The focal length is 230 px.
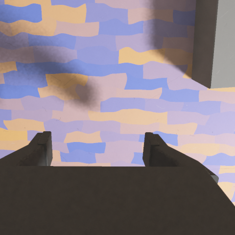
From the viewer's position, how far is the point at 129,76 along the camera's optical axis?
7.95 inches

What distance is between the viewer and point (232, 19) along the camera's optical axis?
15.5 centimetres

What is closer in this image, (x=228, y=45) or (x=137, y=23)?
(x=228, y=45)

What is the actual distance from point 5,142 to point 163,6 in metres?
0.184

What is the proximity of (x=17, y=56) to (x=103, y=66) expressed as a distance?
73 mm

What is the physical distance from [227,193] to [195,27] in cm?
17.0

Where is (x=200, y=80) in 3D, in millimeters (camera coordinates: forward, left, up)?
(185, -64, 28)

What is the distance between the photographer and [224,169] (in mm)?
239

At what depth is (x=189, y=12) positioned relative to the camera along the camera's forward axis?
187 mm

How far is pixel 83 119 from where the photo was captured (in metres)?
0.213

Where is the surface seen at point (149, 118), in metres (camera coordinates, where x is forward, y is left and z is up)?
(0.216, -0.029, -0.001)

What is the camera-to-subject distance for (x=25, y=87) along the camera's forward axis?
0.200m

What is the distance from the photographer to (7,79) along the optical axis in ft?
0.646

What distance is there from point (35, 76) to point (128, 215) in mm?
156

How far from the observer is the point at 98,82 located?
20.2 cm

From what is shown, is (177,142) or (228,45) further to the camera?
(177,142)
